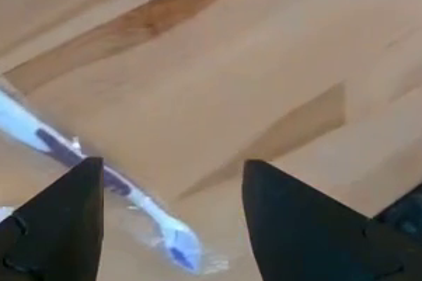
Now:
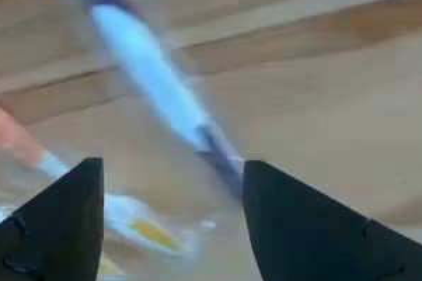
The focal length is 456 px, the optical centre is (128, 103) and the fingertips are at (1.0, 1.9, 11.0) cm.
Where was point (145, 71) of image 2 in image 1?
out of view
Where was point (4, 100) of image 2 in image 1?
out of view
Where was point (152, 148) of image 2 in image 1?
[5, 160]
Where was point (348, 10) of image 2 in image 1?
[128, 14]
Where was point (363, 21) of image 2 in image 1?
[143, 19]
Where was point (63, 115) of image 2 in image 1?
out of view
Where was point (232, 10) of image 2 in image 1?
[32, 35]
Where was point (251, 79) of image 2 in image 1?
[69, 84]
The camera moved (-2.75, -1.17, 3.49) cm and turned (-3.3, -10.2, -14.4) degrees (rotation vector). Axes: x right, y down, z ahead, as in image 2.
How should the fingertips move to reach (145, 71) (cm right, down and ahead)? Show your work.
Same point in image 1: out of view, so can't triangulate
Depth by eye: about 14.1 cm
Right of the camera = (x - centre x) * depth / focal length = (145 - 128) * 14.1 / 456 = 0.5 cm
Down from the camera = (y - centre y) * depth / focal length = (71 - 103) * 14.1 / 456 = -1.0 cm
From the fingertips = (right, down, depth) - fingertips = (0.5, -1.0, 14.1) - (1.0, 1.9, 11.0) = (-0.5, -2.9, 3.1) cm
Would the fingertips close on that exact spot? no
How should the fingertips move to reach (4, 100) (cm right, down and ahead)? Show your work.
Same point in image 1: out of view, so can't triangulate
Depth by eye: about 13.7 cm
Right of the camera = (x - centre x) * depth / focal length = (4 - 128) * 13.7 / 456 = -3.7 cm
Down from the camera = (y - centre y) * depth / focal length = (100 - 103) * 13.7 / 456 = -0.1 cm
From the fingertips = (right, down, depth) - fingertips = (-3.7, -0.1, 13.7) - (1.0, 1.9, 11.0) = (-4.7, -2.0, 2.7) cm
Would the fingertips close on that exact spot? no
